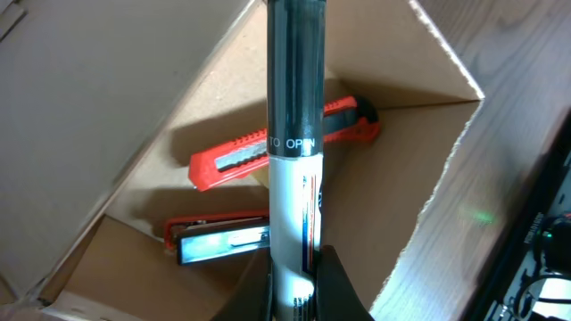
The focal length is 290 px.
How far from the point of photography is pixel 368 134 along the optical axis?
225 millimetres

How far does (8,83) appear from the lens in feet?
0.45

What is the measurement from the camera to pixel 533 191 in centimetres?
37.5

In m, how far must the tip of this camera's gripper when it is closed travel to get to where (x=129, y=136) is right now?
0.07

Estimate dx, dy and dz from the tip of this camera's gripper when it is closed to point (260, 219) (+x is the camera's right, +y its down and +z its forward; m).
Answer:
(-0.017, 0.006, 0.102)

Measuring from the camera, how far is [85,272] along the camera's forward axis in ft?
0.39

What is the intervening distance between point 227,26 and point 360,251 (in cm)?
14.4

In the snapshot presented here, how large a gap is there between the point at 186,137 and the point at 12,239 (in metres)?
0.11

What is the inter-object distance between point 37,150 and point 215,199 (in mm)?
112

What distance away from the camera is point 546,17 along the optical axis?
0.36 m

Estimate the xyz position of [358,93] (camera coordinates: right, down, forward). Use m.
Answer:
(0.059, -0.057, 0.242)

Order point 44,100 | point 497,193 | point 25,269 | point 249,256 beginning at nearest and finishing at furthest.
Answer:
point 25,269, point 44,100, point 249,256, point 497,193

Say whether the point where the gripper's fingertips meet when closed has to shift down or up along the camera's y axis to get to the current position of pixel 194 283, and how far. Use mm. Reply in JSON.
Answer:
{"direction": "down", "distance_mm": 40}

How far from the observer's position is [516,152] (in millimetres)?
356

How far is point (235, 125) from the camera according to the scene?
0.699 feet

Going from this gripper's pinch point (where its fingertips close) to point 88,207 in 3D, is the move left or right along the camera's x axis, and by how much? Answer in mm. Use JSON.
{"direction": "left", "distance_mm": 68}

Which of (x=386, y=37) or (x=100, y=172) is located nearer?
(x=100, y=172)

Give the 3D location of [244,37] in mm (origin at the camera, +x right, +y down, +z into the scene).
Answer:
(-32, -90, 210)

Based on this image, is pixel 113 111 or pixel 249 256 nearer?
pixel 113 111

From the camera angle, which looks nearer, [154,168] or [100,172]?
[100,172]

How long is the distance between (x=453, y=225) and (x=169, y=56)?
0.33 meters

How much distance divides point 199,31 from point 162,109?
3.6 cm

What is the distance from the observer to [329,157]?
245 mm

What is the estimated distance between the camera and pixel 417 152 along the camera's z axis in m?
0.19

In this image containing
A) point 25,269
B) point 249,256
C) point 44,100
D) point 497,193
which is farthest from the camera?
point 497,193

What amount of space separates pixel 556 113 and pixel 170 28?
48.7cm

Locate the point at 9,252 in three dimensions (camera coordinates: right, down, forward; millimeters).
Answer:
(-98, 32, 101)
